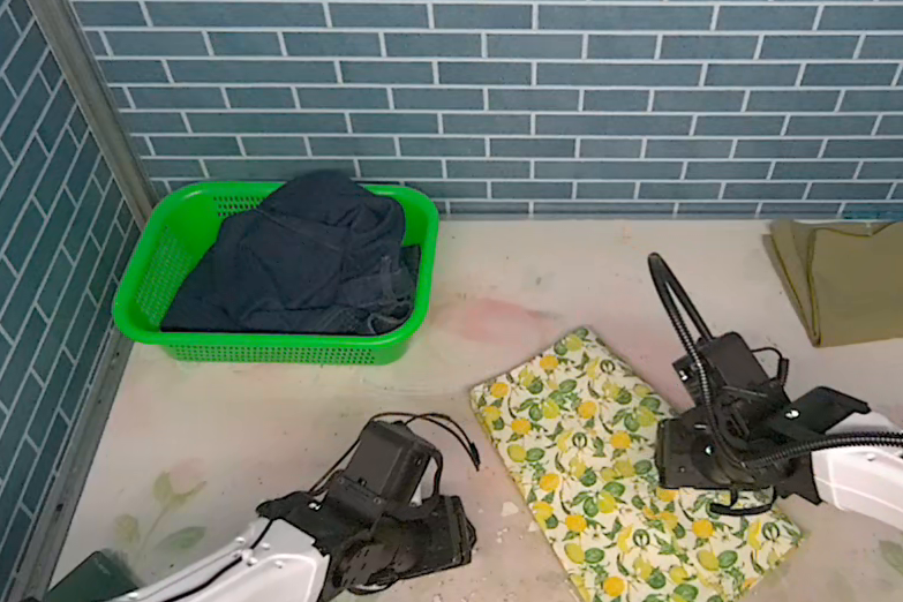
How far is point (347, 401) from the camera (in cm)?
104.9
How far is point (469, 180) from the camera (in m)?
1.23
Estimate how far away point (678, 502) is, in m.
0.95
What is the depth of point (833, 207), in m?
1.28
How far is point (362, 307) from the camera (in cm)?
106.9
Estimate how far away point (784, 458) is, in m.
0.64
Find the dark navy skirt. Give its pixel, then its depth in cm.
(325, 254), 110.9 cm
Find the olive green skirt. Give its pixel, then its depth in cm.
(885, 279), 115.4 cm
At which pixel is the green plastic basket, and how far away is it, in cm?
(173, 223), 113.0 cm
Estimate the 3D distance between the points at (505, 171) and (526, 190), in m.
0.05
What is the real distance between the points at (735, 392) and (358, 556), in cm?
32.6
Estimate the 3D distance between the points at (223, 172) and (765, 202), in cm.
79.4
